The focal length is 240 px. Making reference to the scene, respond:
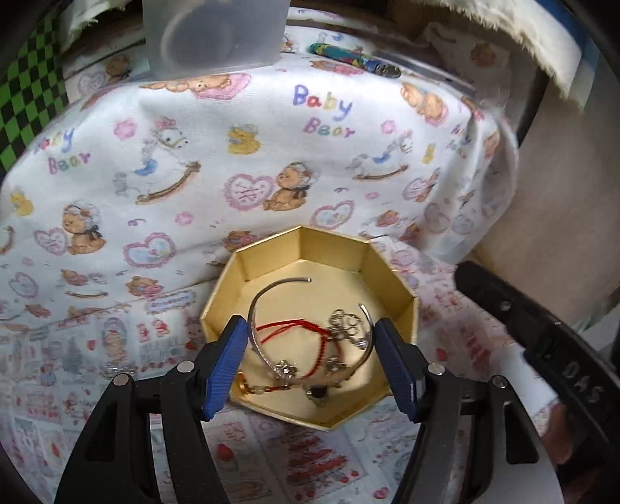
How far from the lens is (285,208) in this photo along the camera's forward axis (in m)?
0.150

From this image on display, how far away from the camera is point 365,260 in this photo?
16.7 centimetres

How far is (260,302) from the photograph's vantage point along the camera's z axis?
0.551ft

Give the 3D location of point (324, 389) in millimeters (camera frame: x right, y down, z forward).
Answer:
(10, 82, 134)

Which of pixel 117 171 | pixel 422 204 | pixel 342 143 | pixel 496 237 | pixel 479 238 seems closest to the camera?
pixel 117 171

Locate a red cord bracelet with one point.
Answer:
(295, 330)

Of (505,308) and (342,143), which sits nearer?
(505,308)

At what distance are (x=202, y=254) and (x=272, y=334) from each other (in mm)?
73

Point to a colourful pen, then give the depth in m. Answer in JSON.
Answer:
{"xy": [353, 58], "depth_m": 0.112}

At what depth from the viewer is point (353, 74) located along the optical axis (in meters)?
0.096

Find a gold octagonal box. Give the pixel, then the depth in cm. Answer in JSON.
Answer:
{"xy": [329, 248], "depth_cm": 17.2}

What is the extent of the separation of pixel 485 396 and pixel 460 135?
18.7cm

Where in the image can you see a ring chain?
(345, 326)

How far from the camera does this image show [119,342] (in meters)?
0.132

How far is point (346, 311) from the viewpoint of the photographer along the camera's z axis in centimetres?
16.6

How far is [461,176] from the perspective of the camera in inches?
6.57

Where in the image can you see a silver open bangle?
[271, 287]

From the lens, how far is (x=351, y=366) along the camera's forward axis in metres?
0.141

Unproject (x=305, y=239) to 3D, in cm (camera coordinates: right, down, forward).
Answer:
(-0.2, -1.4, 17.3)

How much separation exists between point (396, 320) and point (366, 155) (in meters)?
0.112

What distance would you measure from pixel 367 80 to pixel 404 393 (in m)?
0.142

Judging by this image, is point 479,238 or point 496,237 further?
point 479,238
